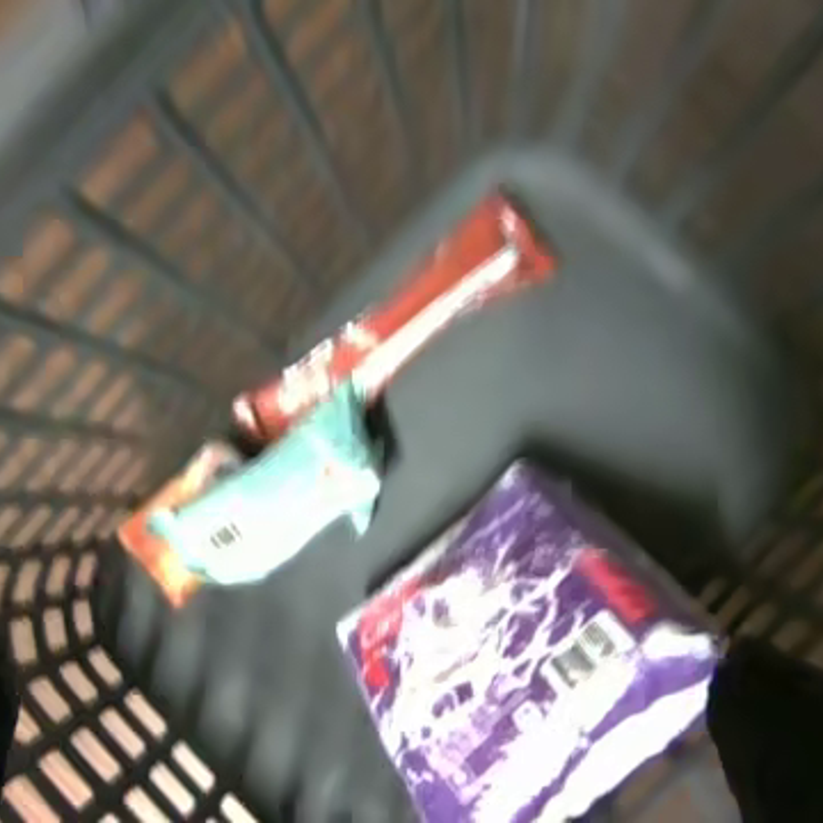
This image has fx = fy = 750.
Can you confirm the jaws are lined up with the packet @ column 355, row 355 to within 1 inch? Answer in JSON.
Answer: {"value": false}
